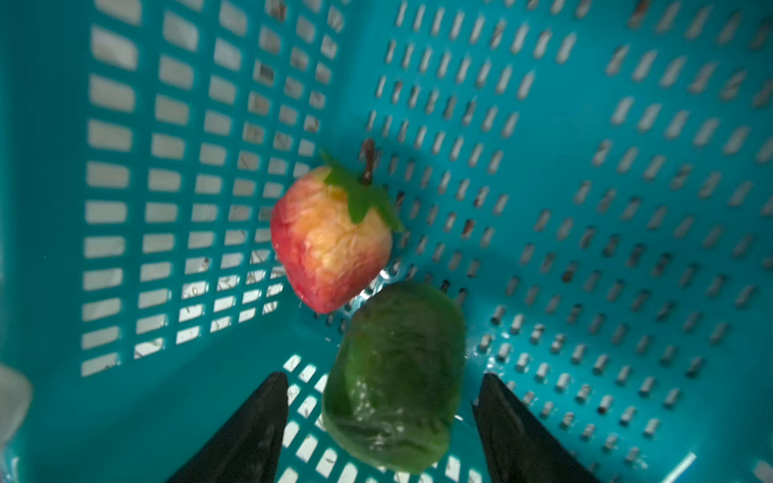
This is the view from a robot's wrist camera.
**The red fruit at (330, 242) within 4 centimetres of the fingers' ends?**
No

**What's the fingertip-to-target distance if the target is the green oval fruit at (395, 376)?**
It measures 7 millimetres.

